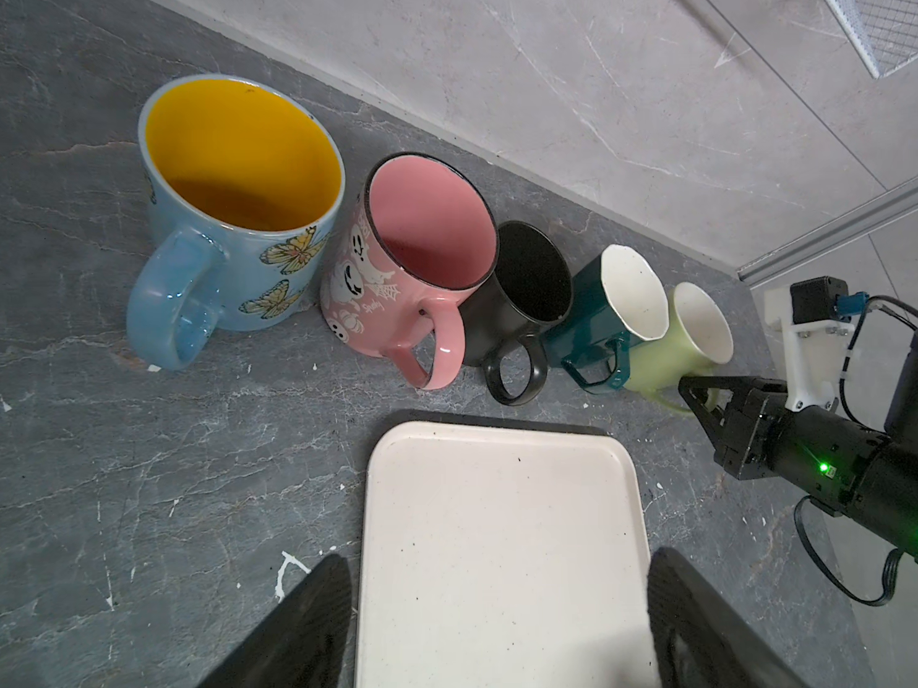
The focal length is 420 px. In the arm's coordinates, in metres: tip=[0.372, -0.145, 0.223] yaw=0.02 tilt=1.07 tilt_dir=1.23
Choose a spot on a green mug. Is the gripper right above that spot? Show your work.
Green mug: at (694, 347)
Where the gripper would land: (306, 584)
Error right in the picture ≈ 0.272 m
Error up in the picture ≈ 0.175 m
Picture right, in the arm's axes = (cos(yaw), sin(yaw)) = (cos(0.02), sin(0.02)) = (1.000, 0.020)
Picture up, in the arm's axes = (-sin(yaw), cos(yaw)) = (-0.020, 1.000)
Move = error right × picture right + error up × picture up = 0.272 × (1.000, 0.020) + 0.175 × (-0.020, 1.000) = (0.269, 0.180) m
Goal = tip + move = (0.372, -0.145) + (0.269, 0.180) = (0.641, 0.035) m
Distance to move = √(0.269² + 0.180²) = 0.324 m
Lined up (within 0.02 m)? 0.324 ≥ 0.02, so no
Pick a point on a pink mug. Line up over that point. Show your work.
Pink mug: at (413, 208)
Where the gripper would land: (306, 584)
Error right in the picture ≈ 0.006 m
Error up in the picture ≈ 0.207 m
Picture right, in the arm's axes = (cos(yaw), sin(yaw)) = (cos(0.02), sin(0.02)) = (1.000, 0.020)
Picture up, in the arm's axes = (-sin(yaw), cos(yaw)) = (-0.020, 1.000)
Move = error right × picture right + error up × picture up = 0.006 × (1.000, 0.020) + 0.207 × (-0.020, 1.000) = (0.002, 0.207) m
Goal = tip + move = (0.372, -0.145) + (0.002, 0.207) = (0.374, 0.062) m
Distance to move = √(0.002² + 0.207²) = 0.207 m
Lined up to begin with (within 0.02 m)? 0.207 ≥ 0.02, so no
